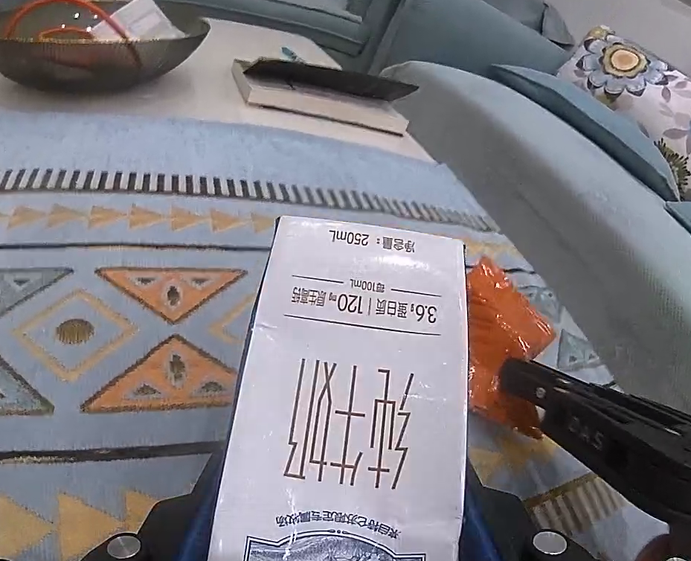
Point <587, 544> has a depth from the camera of 20 centimetres.
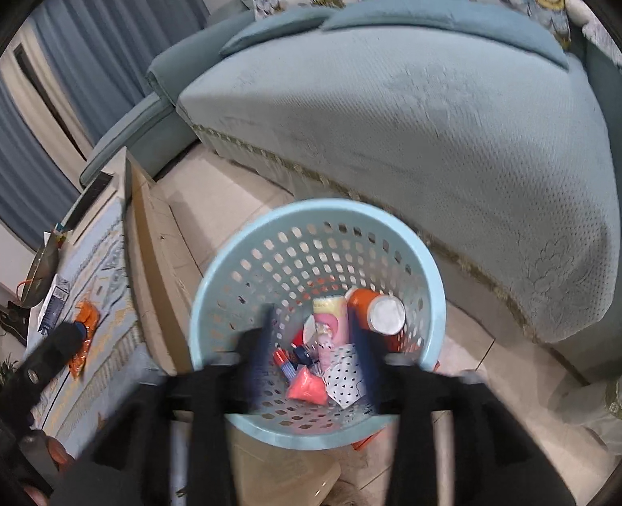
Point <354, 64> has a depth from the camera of 32 centimetres.
